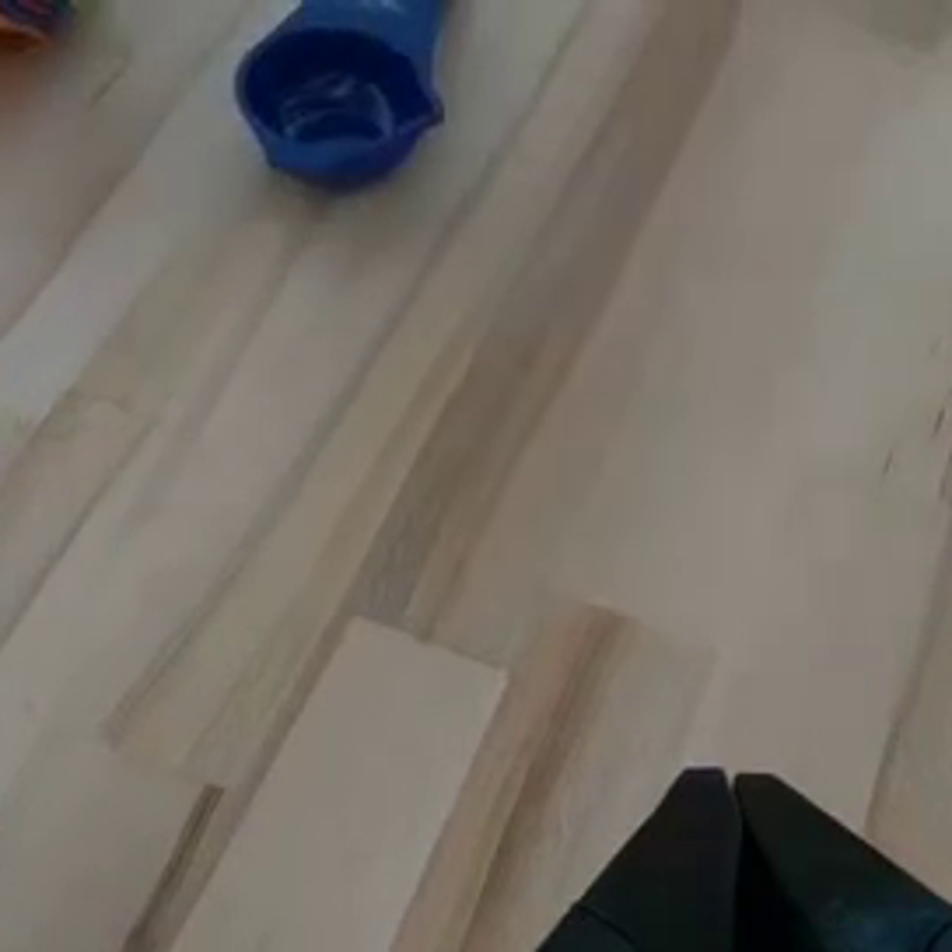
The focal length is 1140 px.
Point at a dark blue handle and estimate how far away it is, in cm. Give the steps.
Position in the image: (334, 82)
Opposite edges: (239, 94), (435, 94)
Span in the image = 435 − 239 = 196 px
Physical span ≈ 5.5 cm
Distance = focal length × physical span / span in the image = 1140 × 5.5 / 196 = 32.0 cm
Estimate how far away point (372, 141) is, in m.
0.321
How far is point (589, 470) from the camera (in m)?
0.305
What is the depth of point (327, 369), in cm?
30.8
